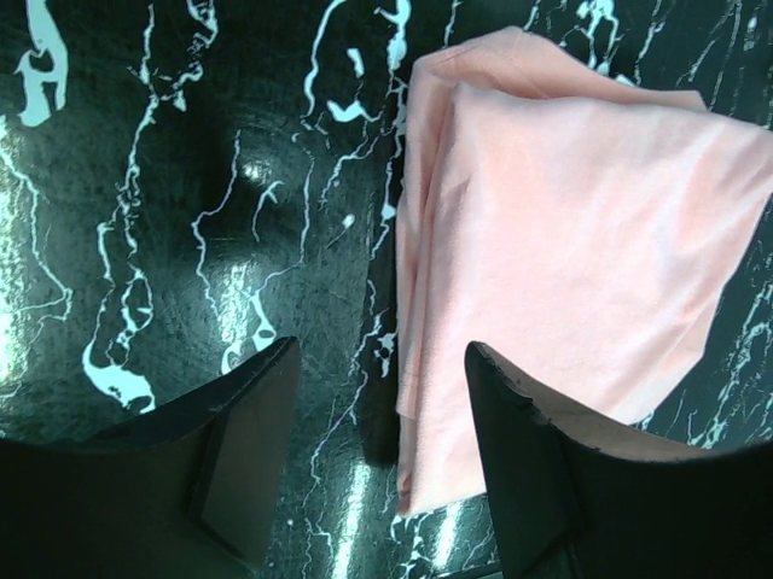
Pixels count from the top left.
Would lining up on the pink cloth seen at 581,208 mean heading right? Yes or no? Yes.
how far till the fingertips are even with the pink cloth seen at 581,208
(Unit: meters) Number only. 0.103
